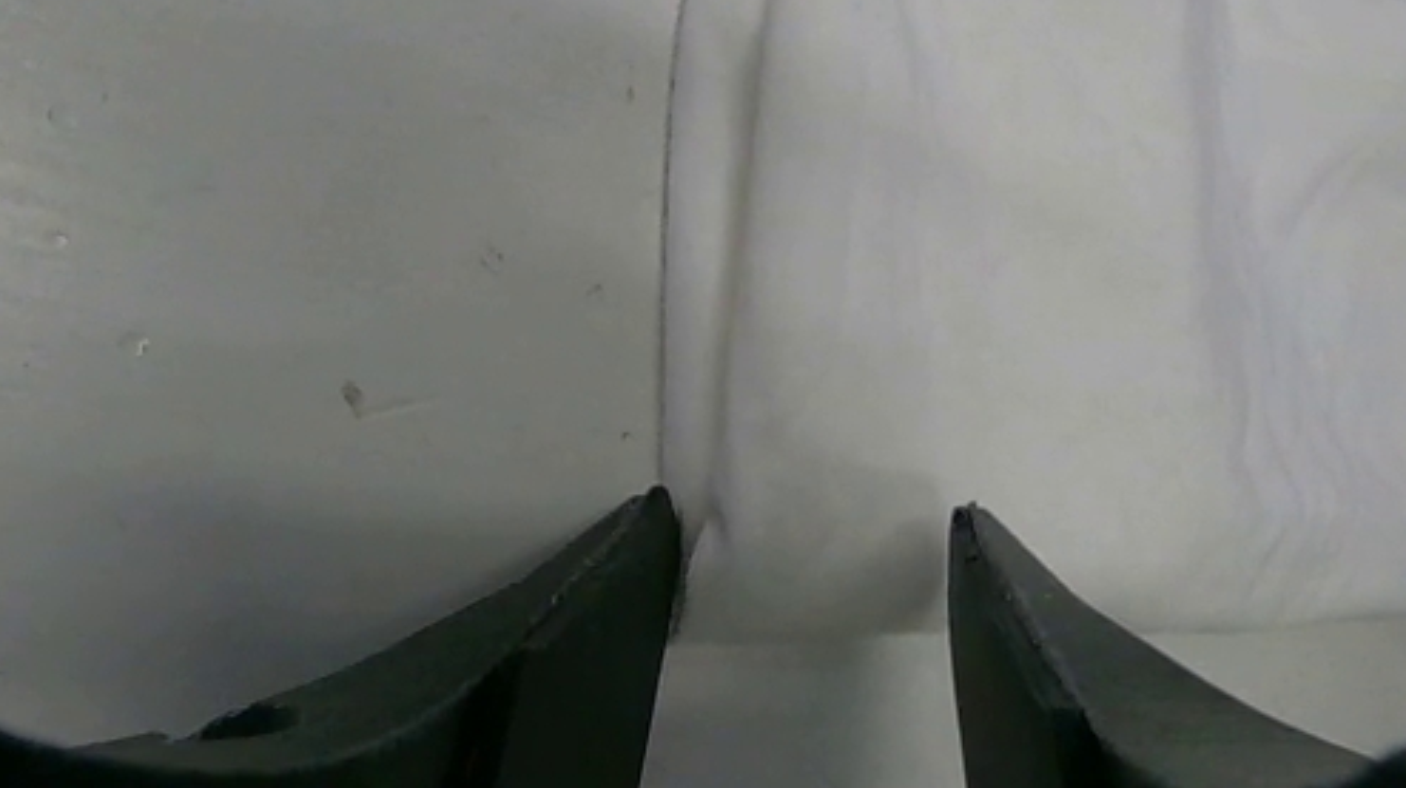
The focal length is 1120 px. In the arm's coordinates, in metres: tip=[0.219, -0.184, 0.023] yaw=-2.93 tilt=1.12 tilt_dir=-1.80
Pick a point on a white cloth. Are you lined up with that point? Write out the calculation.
White cloth: at (1108, 166)
Spot straight below the gripper: (775, 524)
Gap right in the picture ≈ 0.064 m
Gap up in the picture ≈ 0.061 m
Picture right, in the arm's axes = (cos(yaw), sin(yaw)) = (cos(-2.93), sin(-2.93)) = (-0.978, -0.210)
Picture up, in the arm's axes = (-sin(yaw), cos(yaw)) = (0.210, -0.978)
Move = gap right × picture right + gap up × picture up = 0.064 × (-0.978, -0.210) + 0.061 × (0.210, -0.978) = (-0.050, -0.073) m
New position = tip + move = (0.219, -0.184) + (-0.050, -0.073) = (0.169, -0.257) m
Distance to move = √((-0.050)² + (-0.073)²) = 0.088 m
Lined up (within 0.02 m)? 0.088 ≥ 0.02, so no
